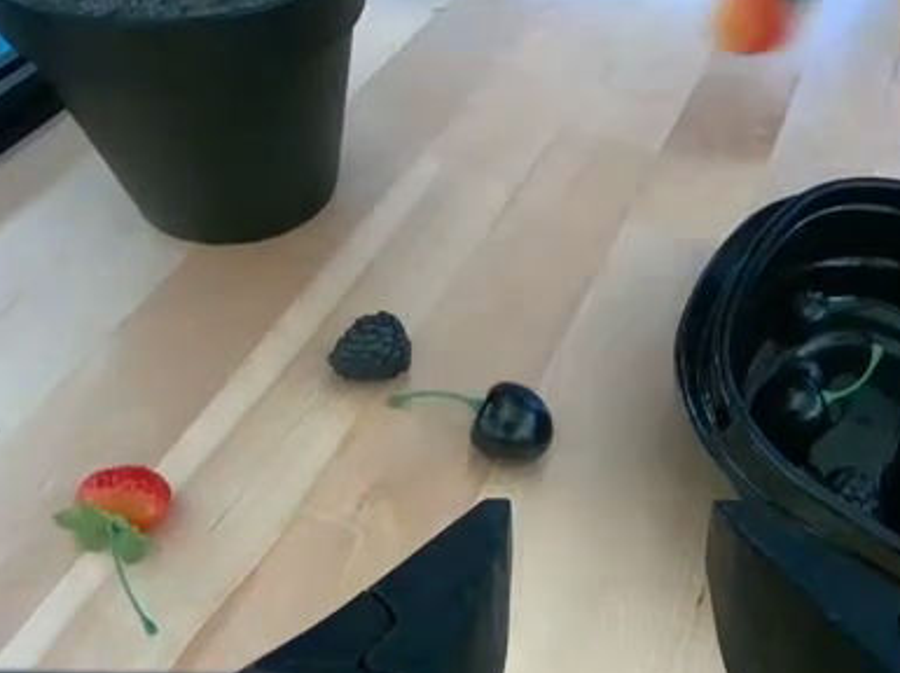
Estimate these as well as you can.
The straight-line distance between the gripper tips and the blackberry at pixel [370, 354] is 0.16 m.
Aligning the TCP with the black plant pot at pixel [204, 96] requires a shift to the left.
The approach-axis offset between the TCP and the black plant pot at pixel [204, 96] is 0.14 m.
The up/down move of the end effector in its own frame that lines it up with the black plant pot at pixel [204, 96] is 0.07 m up.
